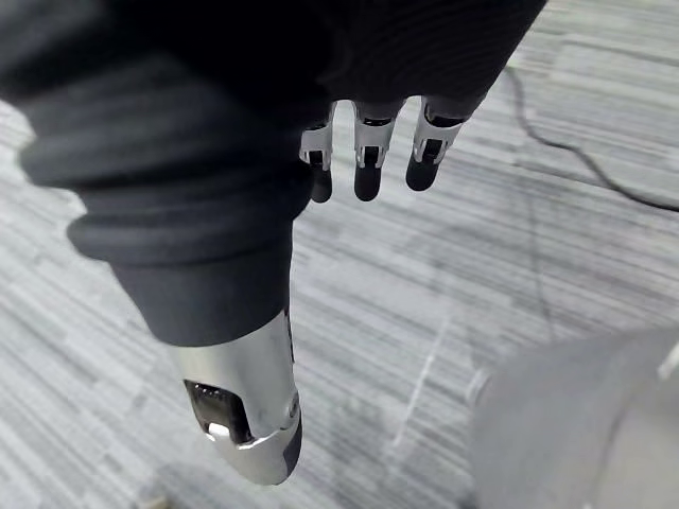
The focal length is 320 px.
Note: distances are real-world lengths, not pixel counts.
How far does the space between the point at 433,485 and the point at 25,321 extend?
3.273 ft

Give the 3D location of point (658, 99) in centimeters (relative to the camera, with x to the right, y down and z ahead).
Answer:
(60.1, -30.6, 57.5)

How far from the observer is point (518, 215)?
0.58 meters

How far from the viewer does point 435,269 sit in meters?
0.59

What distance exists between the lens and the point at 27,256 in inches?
33.95

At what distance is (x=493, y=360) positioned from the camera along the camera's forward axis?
52.6cm

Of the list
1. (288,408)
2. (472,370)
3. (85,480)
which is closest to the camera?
(288,408)

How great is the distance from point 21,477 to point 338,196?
930 millimetres

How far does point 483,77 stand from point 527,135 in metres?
0.67

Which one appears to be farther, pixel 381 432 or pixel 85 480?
pixel 85 480

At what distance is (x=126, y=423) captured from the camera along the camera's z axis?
0.66 meters

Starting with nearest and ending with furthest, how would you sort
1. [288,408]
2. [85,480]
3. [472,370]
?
1. [288,408]
2. [472,370]
3. [85,480]

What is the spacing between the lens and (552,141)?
0.60 m

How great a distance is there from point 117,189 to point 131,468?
0.80 metres

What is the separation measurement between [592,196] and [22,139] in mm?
1524

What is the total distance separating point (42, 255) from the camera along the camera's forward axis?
849mm

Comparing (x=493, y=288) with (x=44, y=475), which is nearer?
(x=493, y=288)

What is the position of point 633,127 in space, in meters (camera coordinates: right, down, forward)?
(0.546, -0.249, 0.572)

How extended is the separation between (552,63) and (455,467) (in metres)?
0.78

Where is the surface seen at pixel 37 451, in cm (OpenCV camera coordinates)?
(-64.7, 41.0, 69.1)

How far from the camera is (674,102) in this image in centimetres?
56.6

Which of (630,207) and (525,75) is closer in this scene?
(630,207)

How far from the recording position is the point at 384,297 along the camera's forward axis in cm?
59.8
